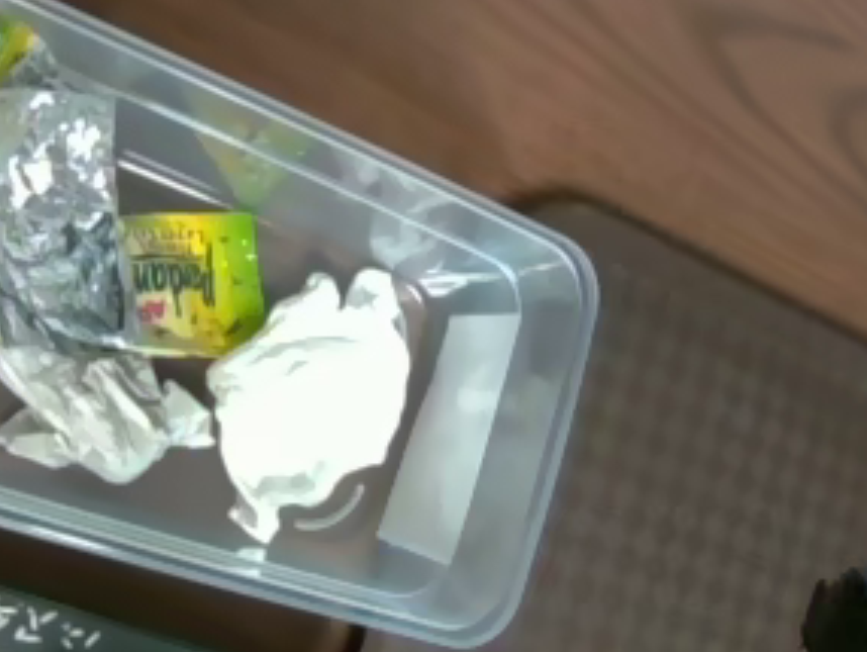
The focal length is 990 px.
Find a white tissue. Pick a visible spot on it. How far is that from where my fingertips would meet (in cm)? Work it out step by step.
Where the fingertips would meet: pixel (327, 627), depth: about 9.5 cm
White tissue: pixel (307, 386), depth: about 35.2 cm
Forward = object depth - fingertip depth = 35.2 - 9.5 = 25.7 cm
Right of the fingertips: about -1.0 cm
Down from the fingertips: about 0.5 cm
Straight-line distance = sqrt(forward^2 + right^2 + down^2) = sqrt(25.7^2 + (-1.0)^2 + 0.5^2) = 25.7 cm
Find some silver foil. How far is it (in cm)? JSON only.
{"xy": [16, 153], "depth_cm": 27.5}
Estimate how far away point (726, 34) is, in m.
0.483
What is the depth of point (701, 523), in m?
0.449
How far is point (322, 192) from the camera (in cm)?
33.3
